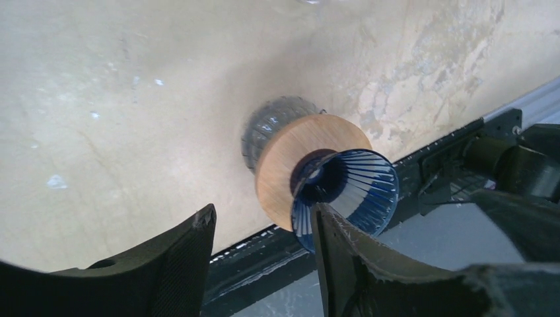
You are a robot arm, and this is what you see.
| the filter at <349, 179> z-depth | 11 inches |
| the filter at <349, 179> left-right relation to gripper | right |
